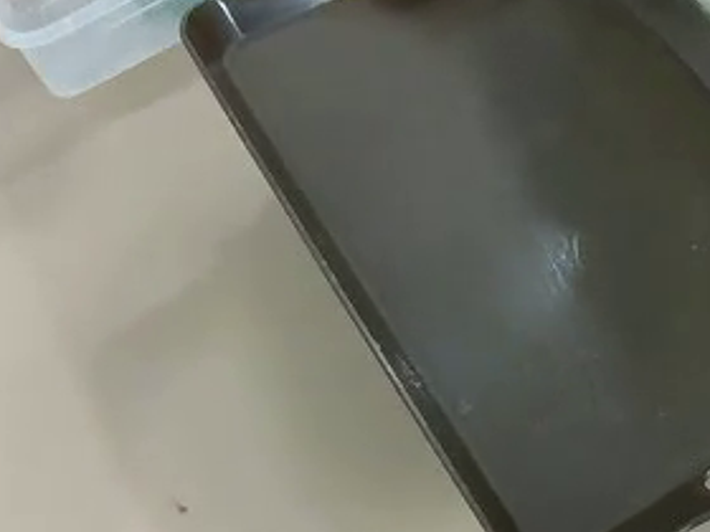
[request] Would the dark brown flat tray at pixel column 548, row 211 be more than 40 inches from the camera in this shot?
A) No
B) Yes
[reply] A)
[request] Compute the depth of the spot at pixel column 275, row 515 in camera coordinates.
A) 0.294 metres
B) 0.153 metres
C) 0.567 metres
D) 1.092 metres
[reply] C)
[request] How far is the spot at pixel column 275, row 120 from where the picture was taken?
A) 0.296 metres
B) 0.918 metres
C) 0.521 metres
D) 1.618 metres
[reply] C)
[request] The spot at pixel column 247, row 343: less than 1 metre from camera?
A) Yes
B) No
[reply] A)
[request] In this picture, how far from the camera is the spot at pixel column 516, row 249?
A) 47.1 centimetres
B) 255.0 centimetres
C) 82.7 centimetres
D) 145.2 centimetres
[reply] A)
